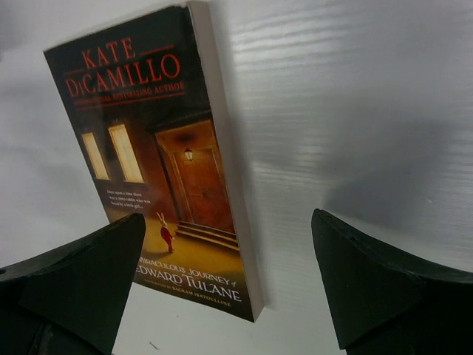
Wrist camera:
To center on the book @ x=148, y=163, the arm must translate left.
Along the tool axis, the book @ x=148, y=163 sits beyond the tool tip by 4.6 cm.
